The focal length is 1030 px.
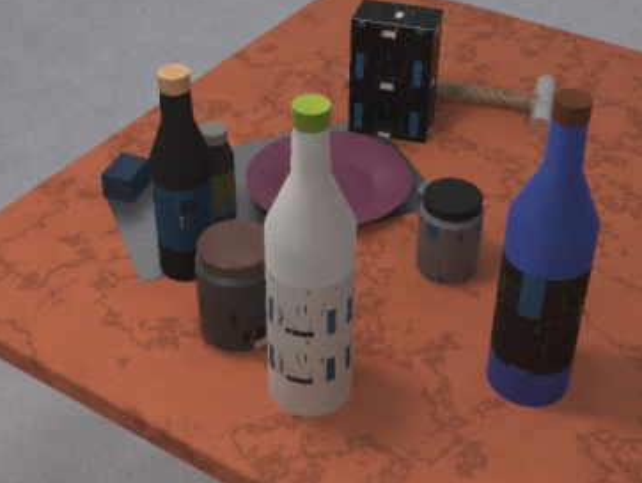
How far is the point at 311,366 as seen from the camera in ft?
2.933

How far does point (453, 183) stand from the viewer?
1044 mm

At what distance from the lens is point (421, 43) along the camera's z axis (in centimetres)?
118.7

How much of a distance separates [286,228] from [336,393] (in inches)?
7.30

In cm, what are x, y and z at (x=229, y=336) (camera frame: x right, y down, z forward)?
(-8.5, 8.8, 97.4)

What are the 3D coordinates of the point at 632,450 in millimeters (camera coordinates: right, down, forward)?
(269, 179, 906)

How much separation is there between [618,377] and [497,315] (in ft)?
0.483

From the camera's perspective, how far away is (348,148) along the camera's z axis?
1.242 m

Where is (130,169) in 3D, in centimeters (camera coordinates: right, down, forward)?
(-21.6, -8.2, 116.7)

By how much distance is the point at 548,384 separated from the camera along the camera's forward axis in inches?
36.47

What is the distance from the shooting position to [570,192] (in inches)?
32.05

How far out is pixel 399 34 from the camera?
3.898ft

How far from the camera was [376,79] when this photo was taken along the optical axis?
1.234m

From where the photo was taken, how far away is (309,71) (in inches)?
55.57

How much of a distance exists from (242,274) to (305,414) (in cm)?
13.6

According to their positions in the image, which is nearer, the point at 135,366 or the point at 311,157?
the point at 311,157

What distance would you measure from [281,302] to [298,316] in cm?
1.9

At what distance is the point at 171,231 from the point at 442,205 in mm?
271

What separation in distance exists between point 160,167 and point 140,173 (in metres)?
0.194
